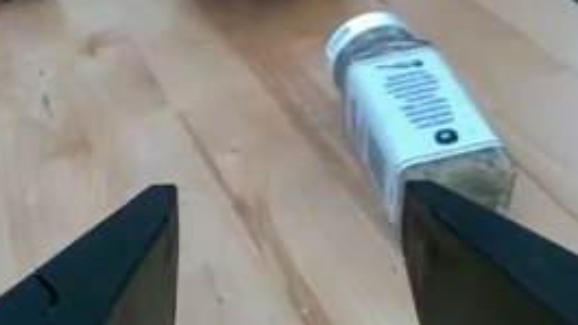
From the viewpoint of this photo, the surface at column 275, row 302 is 28cm away.
The surface at column 77, row 158 and the surface at column 206, row 164 are 6cm apart.
Straight-line distance, the surface at column 275, row 302 to the surface at column 79, row 164: 12cm.
